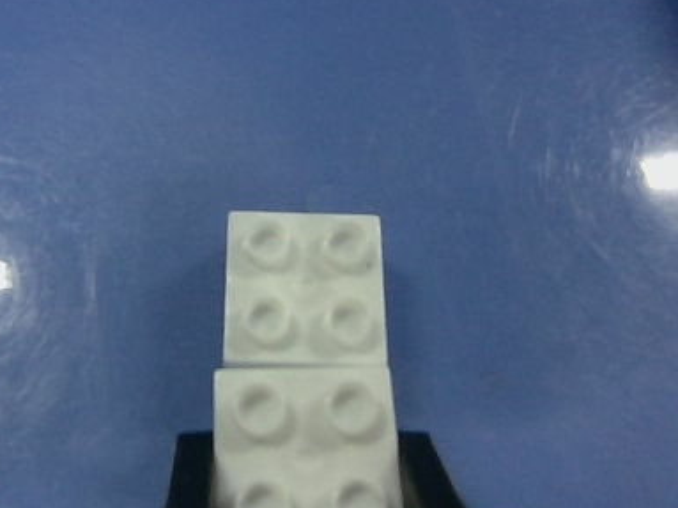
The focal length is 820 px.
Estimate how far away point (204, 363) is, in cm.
17.6
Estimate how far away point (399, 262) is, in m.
0.187
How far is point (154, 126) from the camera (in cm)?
20.1
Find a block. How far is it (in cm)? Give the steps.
Position in the image: (307, 478)
Edge pixels: (216, 466), (396, 462)
Size in pixels = √((396 − 216)² + (466 − 462)²) = 180 px
Real size ≈ 3.1 cm
Distance = focal length × real size ÷ size in pixels = 820 × 3.1 ÷ 180 = 14.1 cm
